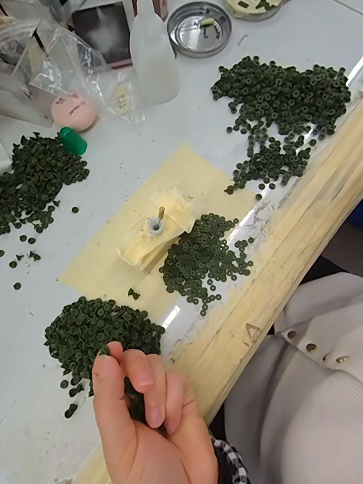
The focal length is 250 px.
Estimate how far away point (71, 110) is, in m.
0.274
